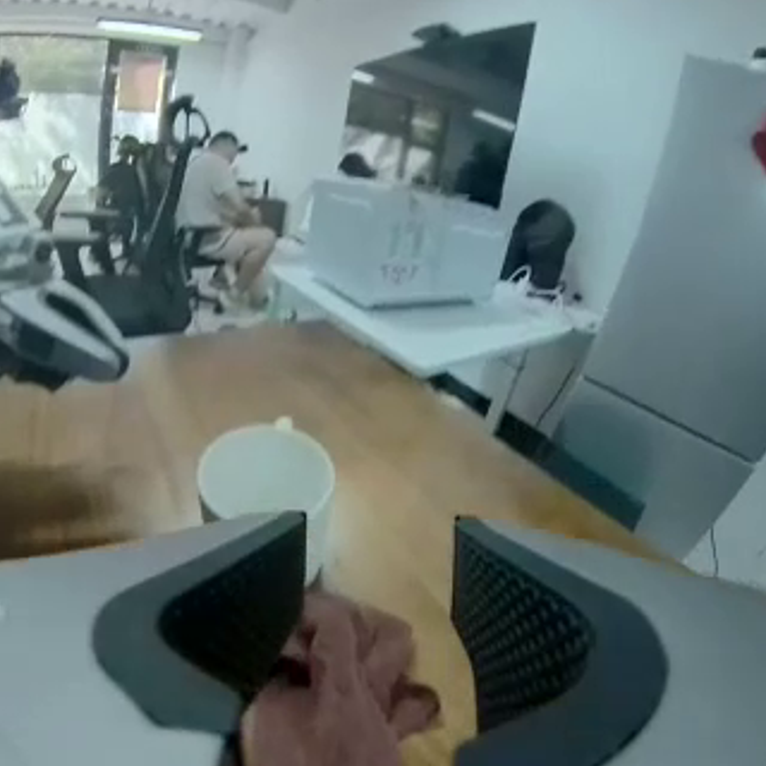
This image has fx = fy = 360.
Find the true width of the white appliance at pixel (381, 242). (Unit: cm) A rough figure will do.
Answer:
24
what depth is the white appliance at pixel (381, 242) at
(Unit: cm) A rough figure will do.
Answer:
70
